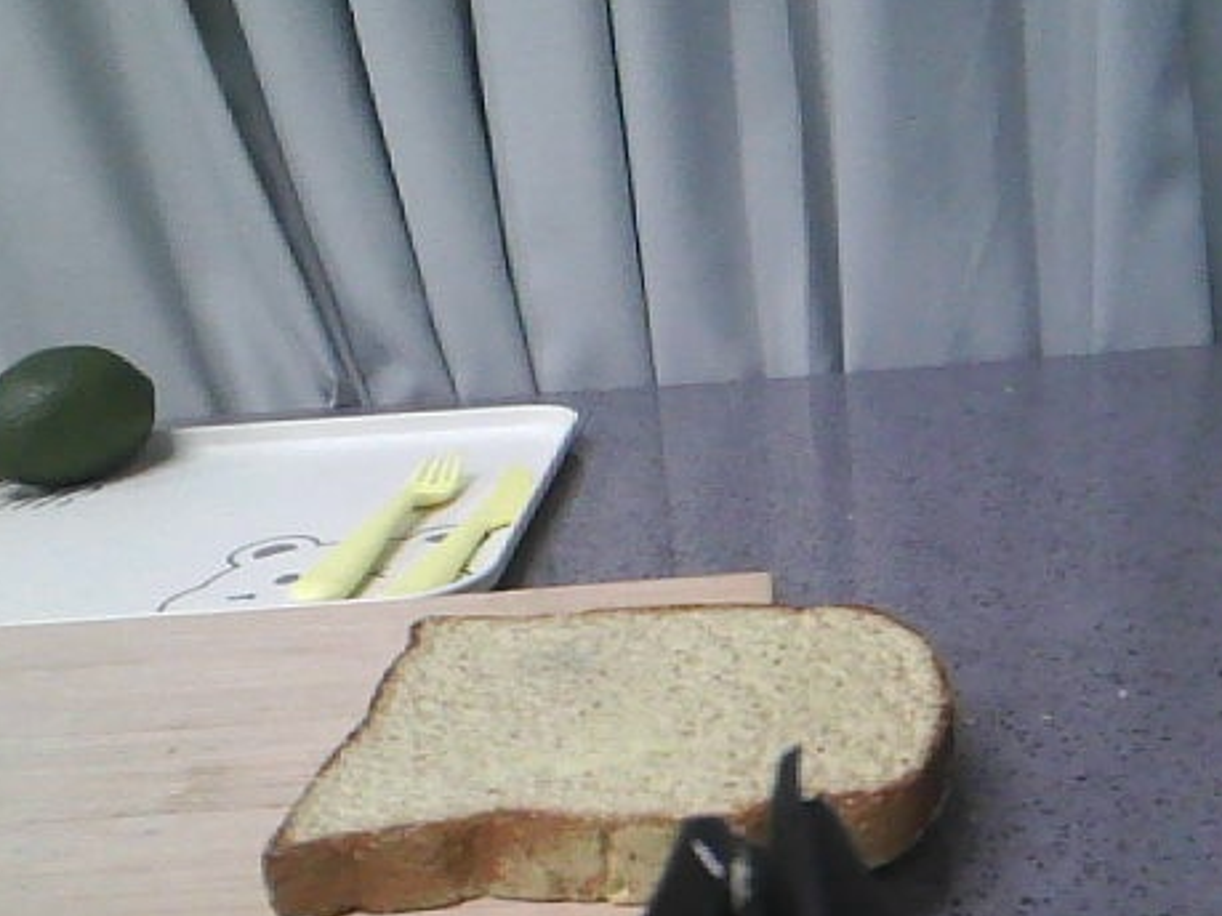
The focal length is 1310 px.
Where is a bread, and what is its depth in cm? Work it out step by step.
Position in the image: (528, 757)
Edges: (316, 773), (949, 732)
Size in the image = √((949 - 316)² + (773 - 732)²) = 634 px
Physical size ≈ 14.0 cm
Distance from the camera = focal length × physical size / size in the image = 1310 × 14.0 / 634 = 28.9 cm
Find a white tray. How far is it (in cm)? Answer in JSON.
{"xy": [227, 509], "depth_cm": 59.4}
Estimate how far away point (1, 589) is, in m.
0.519
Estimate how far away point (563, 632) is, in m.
0.353
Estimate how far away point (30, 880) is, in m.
0.294
